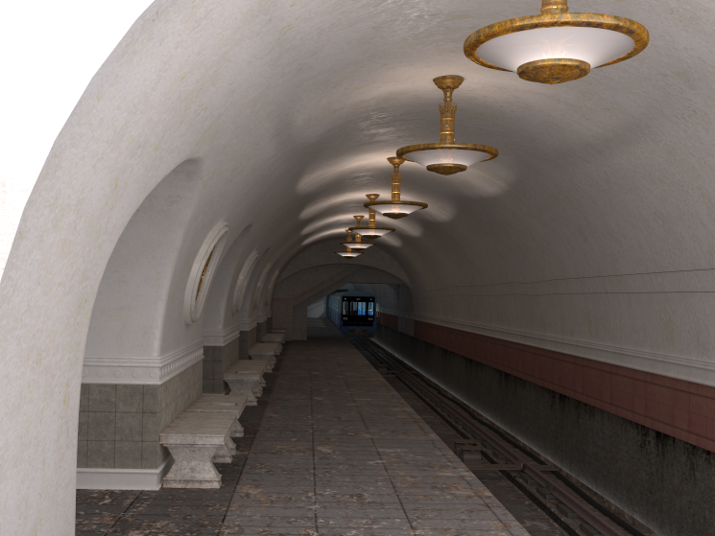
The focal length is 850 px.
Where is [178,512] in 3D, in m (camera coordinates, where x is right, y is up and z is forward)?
(-1.48, -2.03, 6.97)

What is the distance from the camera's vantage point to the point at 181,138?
18.1 feet

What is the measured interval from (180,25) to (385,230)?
14.0 metres

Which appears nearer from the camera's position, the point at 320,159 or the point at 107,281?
the point at 107,281

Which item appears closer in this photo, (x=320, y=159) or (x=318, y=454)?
(x=318, y=454)

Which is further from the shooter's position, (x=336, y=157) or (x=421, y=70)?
(x=336, y=157)

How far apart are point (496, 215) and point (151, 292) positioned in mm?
8504

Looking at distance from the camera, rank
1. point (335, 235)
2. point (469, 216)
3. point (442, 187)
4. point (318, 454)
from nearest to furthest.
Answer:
point (318, 454) < point (442, 187) < point (469, 216) < point (335, 235)

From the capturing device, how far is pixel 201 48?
454 centimetres

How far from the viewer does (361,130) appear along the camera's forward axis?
10.7m

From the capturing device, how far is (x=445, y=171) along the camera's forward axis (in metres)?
8.41

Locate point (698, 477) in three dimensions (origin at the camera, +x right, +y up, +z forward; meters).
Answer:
(3.73, -2.31, 9.44)

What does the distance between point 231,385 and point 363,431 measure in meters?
3.27

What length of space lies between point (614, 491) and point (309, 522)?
21.5 feet

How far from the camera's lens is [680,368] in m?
9.68

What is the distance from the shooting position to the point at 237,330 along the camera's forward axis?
16.7 metres

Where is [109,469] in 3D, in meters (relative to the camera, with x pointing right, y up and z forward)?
(-2.28, -1.86, 7.72)

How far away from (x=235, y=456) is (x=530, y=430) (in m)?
8.41

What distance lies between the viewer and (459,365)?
2402cm

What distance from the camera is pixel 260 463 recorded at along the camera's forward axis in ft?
29.9

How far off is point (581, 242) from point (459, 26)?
19.3 feet

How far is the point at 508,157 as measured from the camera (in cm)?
1152

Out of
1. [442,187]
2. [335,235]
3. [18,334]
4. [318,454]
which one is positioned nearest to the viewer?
[18,334]
